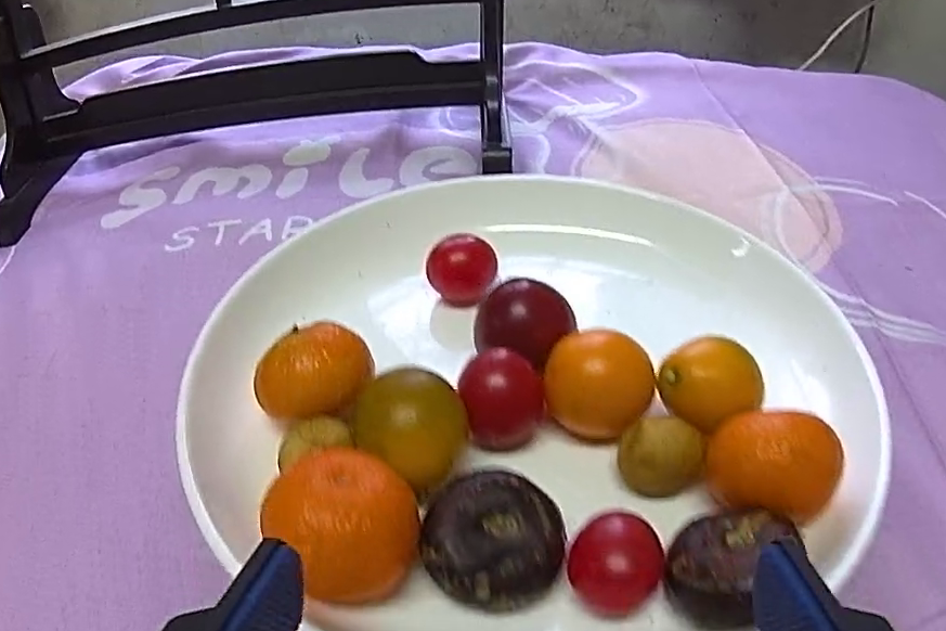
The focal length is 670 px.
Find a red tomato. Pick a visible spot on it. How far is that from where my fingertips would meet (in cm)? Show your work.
Where the fingertips would meet: at (525, 548), depth ≈ 13.1 cm
Red tomato: at (618, 553), depth ≈ 17.8 cm
Ahead = object depth − fingertip depth = 17.8 − 13.1 = 4.7 cm
Right of the fingertips ≈ 2.6 cm
Down from the fingertips ≈ 1.4 cm
Straight-line distance = √(ahead² + right² + down²) = √(4.7² + 2.6² + 1.4²) = 5.6 cm
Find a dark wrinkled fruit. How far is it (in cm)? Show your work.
Pixel: (491, 529)
Opposite edges: (423, 521), (564, 559)
Size in the image = √((564 − 423)² + (559 − 521)²) = 146 px
Real size ≈ 4.1 cm
Depth = focal length × real size ÷ size in the image = 670 × 4.1 ÷ 146 = 18.8 cm
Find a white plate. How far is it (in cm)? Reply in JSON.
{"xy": [653, 269], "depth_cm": 30.6}
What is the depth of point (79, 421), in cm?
24.0
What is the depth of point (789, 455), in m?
0.188
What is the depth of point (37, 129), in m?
0.366
